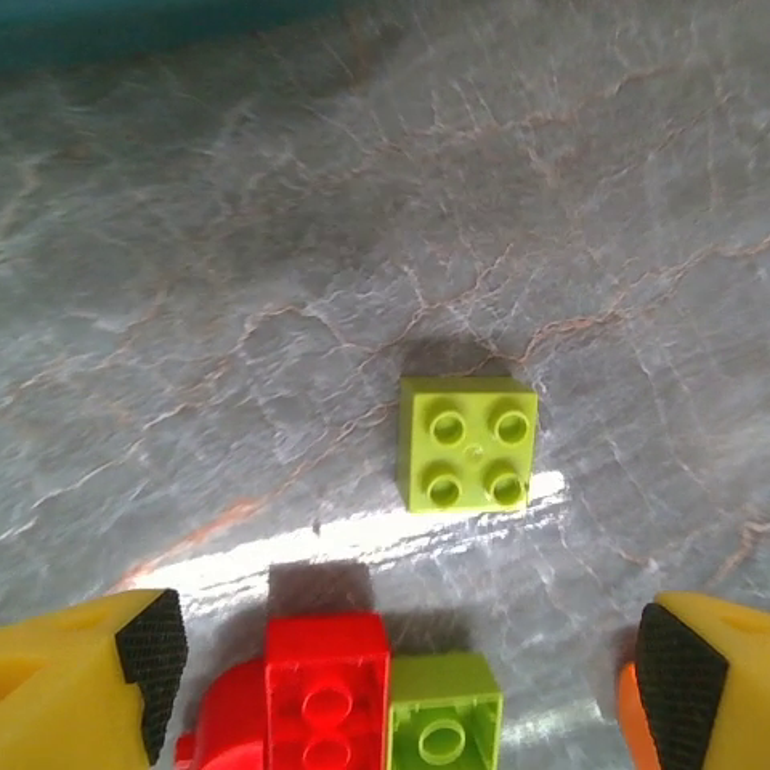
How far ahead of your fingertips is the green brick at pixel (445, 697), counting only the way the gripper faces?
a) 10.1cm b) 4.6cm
b
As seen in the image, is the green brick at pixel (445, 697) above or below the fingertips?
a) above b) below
b
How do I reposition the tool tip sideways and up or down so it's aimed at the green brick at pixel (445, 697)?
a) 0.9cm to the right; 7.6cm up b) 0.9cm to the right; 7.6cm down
b
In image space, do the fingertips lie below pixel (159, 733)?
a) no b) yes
a
